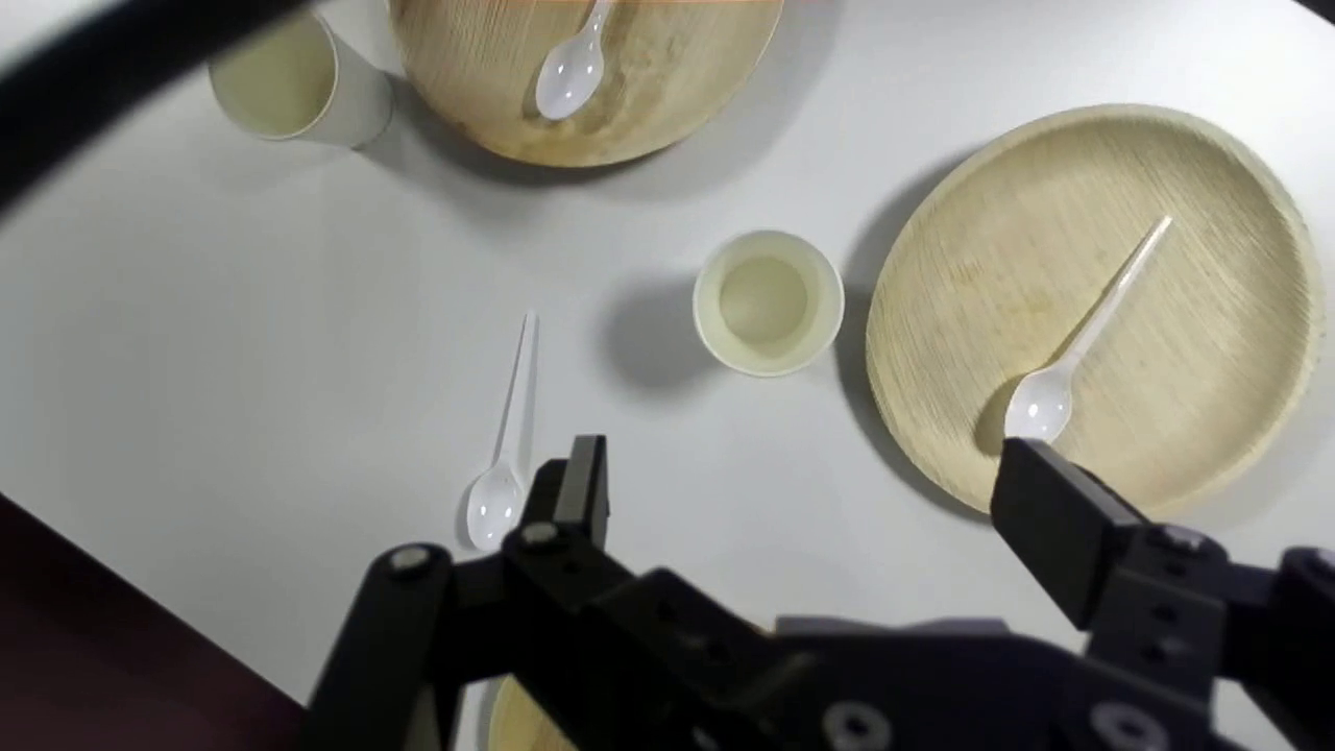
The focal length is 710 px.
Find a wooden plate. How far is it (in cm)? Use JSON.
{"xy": [1022, 233], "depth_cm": 42.9}
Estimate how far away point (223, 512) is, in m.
0.53
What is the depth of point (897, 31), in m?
0.43
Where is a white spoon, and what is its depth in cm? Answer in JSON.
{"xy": [572, 66], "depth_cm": 44.2}
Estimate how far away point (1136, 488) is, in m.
0.43
